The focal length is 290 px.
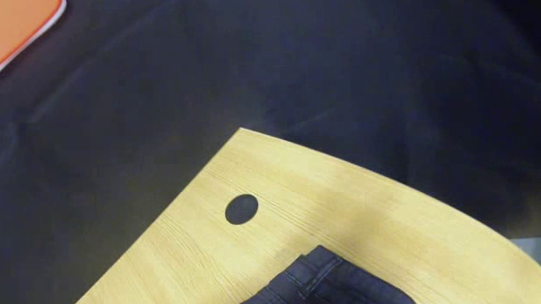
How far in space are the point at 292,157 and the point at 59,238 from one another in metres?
0.41

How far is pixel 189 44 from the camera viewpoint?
16.65 inches

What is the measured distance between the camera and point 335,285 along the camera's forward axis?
27.7cm

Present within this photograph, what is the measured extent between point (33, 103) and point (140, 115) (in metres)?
0.16

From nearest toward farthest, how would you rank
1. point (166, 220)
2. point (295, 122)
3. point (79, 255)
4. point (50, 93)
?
point (50, 93) → point (79, 255) → point (166, 220) → point (295, 122)

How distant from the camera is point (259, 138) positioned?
1.794ft

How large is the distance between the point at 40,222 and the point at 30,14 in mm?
336

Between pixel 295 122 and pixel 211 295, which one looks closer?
pixel 211 295

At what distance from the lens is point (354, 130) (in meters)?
0.65

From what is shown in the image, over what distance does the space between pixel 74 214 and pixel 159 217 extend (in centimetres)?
17.2

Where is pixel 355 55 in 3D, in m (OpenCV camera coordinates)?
(0.192, -0.225, 0.535)

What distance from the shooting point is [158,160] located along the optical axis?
1.417ft

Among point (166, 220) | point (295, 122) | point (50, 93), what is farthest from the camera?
point (295, 122)

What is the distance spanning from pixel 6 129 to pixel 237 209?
0.36 m

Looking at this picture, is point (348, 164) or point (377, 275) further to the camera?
point (348, 164)

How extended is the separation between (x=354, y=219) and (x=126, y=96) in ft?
1.19

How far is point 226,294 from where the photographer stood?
0.32 m

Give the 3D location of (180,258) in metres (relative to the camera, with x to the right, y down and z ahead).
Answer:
(-0.134, 0.188, 0.392)

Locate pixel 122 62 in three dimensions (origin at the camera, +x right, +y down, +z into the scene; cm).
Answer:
(-18.8, -15.3, 34.0)

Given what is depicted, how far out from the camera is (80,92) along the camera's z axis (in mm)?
300

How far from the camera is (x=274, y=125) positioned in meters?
0.61

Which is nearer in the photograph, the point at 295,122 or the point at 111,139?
the point at 111,139

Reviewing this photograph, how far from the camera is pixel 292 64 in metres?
0.53
